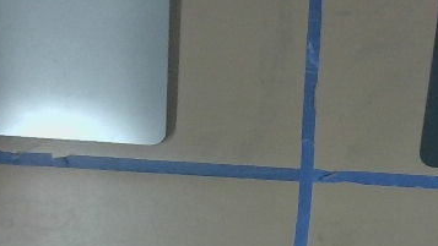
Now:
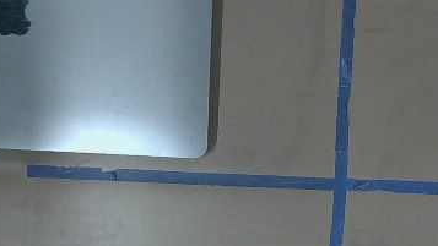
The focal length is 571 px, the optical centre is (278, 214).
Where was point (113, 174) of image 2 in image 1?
[64, 160]
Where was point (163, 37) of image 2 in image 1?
[118, 15]
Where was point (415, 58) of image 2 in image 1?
[385, 43]
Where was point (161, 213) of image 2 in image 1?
[116, 203]
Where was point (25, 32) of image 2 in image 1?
out of view
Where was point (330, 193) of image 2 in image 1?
[296, 184]
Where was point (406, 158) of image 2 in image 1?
[375, 149]
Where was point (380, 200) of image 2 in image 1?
[348, 192]
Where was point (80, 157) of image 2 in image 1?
[29, 142]
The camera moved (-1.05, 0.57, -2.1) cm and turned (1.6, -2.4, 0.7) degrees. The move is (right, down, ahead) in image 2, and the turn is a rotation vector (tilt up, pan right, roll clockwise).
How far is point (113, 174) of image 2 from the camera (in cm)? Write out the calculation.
In image 1: (64, 160)
Lens distortion: small
Corrected for the turn = (64, 160) rotated by (-1.6, 2.4, -0.7) degrees = (91, 179)
Shift in x = 91 − 113 = -22 px
Pixels from centre = 91 − 278 = -187 px
Depth = (focal length × move right − pixels from centre × move ahead) ÷ shift = (571 × (-1.05) − (-187) × (-2.1)) ÷ (-22) = (-599.55 − 392.7) ÷ (-22) = -992.25 ÷ (-22) = 45.1 cm
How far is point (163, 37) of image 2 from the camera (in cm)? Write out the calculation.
In image 1: (118, 15)
Lens distortion: small
Corrected for the turn = (118, 15) rotated by (-1.6, 2.4, -0.7) degrees = (143, 37)
Shift in x = 143 − 163 = -20 px
Pixels from centre = 143 − 278 = -135 px
Depth = (focal length × move right − pixels from centre × move ahead) ÷ shift = (571 × (-1.05) − (-135) × (-2.1)) ÷ (-20) = (-599.55 − 283.5) ÷ (-20) = -883.05 ÷ (-20) = 44.2 cm
